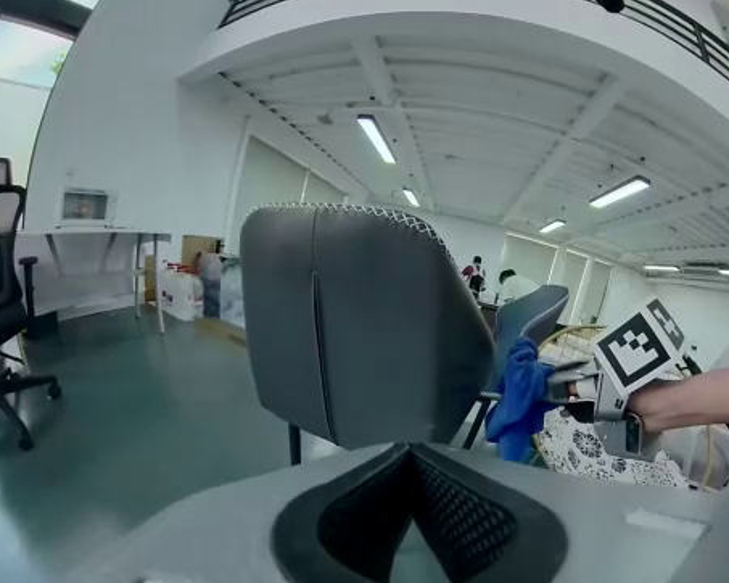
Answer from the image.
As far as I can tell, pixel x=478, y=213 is 4.79 meters from the camera.
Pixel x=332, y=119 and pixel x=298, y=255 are 2.95 meters apart.
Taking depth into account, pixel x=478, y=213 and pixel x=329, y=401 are 5.41 meters apart.
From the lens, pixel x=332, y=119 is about 2.53 meters away.
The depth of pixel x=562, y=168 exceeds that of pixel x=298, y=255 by 2.16 meters.
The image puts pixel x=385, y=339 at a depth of 0.27 meters.
